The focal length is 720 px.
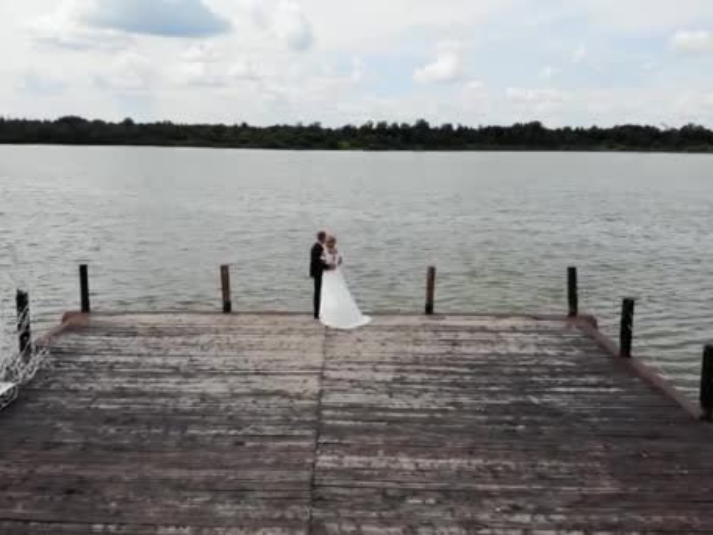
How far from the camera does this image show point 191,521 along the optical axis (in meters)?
6.96

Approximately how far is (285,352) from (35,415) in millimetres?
4319

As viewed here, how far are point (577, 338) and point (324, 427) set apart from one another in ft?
21.7

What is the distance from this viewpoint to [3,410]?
381 inches

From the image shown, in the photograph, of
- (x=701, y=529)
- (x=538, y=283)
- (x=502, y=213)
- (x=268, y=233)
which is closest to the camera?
(x=701, y=529)

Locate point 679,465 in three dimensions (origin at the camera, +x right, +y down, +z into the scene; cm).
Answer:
(373, 228, 836)

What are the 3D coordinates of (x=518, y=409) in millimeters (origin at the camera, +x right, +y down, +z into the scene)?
(2273, 1991, 10118)

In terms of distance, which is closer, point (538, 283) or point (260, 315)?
point (260, 315)

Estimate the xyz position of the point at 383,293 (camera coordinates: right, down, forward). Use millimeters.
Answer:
(936, 888, 24596)

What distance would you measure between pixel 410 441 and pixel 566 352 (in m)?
5.16

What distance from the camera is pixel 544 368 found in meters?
12.0

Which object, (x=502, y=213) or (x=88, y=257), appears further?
(x=502, y=213)

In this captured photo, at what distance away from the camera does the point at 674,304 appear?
76.9 ft

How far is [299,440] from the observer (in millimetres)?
8805

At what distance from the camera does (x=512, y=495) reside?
24.9 ft

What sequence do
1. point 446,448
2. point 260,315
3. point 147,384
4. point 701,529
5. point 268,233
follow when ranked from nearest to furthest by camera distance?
point 701,529
point 446,448
point 147,384
point 260,315
point 268,233

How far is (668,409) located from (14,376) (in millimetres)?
9701

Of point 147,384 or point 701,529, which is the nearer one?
point 701,529

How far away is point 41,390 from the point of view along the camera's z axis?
414 inches

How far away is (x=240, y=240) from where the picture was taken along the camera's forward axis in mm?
37352

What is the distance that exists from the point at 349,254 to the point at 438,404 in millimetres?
22786

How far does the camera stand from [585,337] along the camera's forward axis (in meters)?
14.0

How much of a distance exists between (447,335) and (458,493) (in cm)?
631
